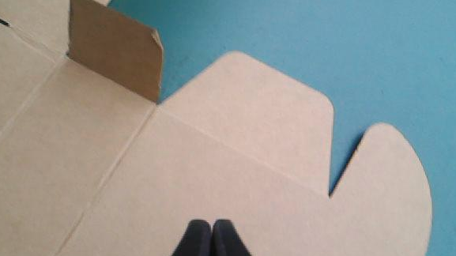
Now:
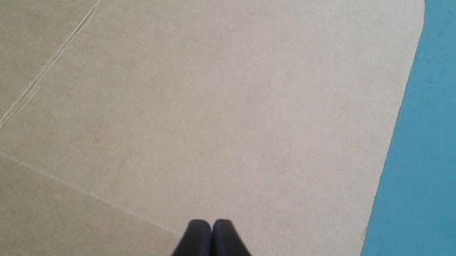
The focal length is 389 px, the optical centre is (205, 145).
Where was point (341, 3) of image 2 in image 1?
[347, 217]
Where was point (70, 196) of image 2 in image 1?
out of view
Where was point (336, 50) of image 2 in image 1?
out of view
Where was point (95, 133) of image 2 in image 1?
out of view
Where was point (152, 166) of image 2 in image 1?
out of view
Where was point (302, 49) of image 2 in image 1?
out of view
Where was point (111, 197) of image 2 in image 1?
out of view
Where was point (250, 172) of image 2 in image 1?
out of view
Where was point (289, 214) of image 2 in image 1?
out of view
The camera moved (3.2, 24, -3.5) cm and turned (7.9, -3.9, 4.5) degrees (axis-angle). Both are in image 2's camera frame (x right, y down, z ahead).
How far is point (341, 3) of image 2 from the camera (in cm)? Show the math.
Same point in image 1: (347, 217)
Lens distortion: small
Without the rotation = (347, 217) rotated by (-7.9, 3.9, -4.5) degrees = (391, 264)
Disparity in y = 264 - 3 = 261 px
Pixels from centre = 264 - 145 = 119 px
Depth = (focal length * move down - pixels from centre * move ahead) / disparity = (389 * 24 - 119 * (-3.5)) / 261 = (9336 - (-416.5)) / 261 = 9752.5 / 261 = 37.4 cm
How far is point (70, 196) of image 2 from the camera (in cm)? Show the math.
Same point in image 1: out of view, so can't triangulate
Depth: about 27.8 cm
